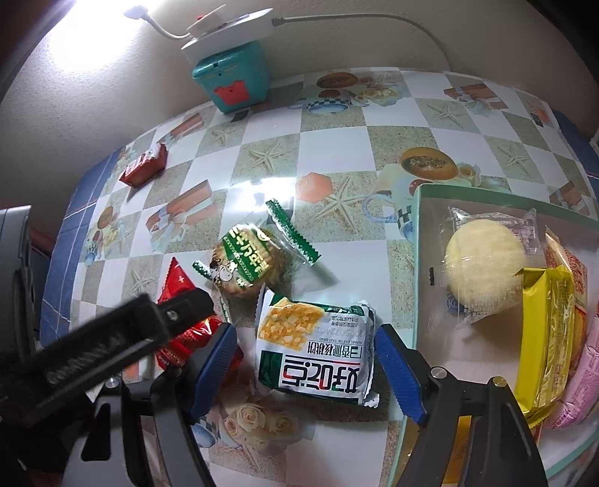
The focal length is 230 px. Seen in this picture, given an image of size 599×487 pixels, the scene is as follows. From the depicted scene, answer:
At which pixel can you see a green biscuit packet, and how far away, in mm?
[249, 262], 146 mm

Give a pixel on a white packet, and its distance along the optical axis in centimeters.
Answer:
[315,345], 11.3 centimeters

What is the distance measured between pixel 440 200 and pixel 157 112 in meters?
0.444

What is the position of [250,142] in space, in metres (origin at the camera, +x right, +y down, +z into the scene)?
(-0.056, -0.128, 0.214)

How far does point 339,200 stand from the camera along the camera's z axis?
0.549ft

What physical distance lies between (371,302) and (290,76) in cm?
32.0

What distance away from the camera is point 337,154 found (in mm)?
183

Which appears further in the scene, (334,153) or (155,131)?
(155,131)

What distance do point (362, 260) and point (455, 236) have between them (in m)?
0.063

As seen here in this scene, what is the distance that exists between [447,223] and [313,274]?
0.305ft

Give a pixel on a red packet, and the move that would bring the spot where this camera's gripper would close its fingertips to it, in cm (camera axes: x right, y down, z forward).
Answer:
[176, 280], offset (-8.7, -2.6, 1.0)

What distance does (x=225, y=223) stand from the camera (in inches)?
7.28

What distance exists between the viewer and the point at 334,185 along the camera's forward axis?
172mm

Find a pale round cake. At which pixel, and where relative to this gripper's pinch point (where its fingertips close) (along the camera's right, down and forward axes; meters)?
(483, 270), offset (0.094, -0.033, -0.035)

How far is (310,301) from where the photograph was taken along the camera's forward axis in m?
0.149

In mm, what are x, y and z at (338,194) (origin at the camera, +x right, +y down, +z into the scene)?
(27, -53, 169)

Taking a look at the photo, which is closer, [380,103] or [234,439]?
[234,439]

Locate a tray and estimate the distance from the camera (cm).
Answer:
(421, 262), 12.2 cm

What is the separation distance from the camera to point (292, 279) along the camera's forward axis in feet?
0.513

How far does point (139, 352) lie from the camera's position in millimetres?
61

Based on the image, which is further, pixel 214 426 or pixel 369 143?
pixel 369 143

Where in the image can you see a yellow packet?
(547,337)

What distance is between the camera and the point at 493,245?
9.4cm
